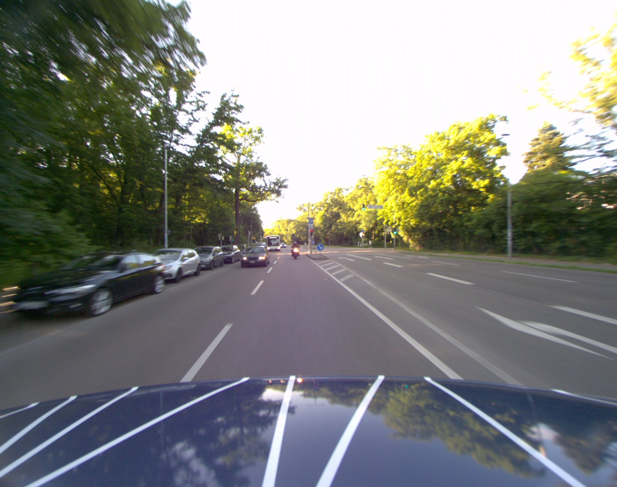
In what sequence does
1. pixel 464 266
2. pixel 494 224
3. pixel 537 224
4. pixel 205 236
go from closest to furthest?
pixel 464 266 < pixel 537 224 < pixel 494 224 < pixel 205 236

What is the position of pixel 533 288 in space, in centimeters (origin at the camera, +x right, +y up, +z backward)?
(647, -132, -804)

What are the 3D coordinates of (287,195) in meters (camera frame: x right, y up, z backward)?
(-3.39, 7.07, -39.01)

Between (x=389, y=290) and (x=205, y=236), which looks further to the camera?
(x=205, y=236)

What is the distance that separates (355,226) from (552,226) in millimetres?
48964

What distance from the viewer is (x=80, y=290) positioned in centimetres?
534

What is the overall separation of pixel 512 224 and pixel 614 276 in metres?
9.81

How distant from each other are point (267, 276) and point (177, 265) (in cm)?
429

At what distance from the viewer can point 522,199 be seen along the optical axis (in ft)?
61.4

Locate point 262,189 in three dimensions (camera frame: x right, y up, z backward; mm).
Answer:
(-6248, 7059, -34087)

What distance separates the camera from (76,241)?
11.3 metres

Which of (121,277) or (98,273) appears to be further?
(98,273)

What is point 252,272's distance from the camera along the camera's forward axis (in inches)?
598

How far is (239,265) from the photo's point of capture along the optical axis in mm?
19795

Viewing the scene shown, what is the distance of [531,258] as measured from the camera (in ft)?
58.1

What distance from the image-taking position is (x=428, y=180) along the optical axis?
29262mm

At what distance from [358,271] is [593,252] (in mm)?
13305

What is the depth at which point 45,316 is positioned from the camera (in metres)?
4.92

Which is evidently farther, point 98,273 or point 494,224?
point 494,224

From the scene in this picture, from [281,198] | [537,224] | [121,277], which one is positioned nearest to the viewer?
[121,277]

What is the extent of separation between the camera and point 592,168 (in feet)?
59.4

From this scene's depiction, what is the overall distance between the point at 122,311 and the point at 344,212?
60837mm

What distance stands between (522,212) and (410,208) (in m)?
16.4
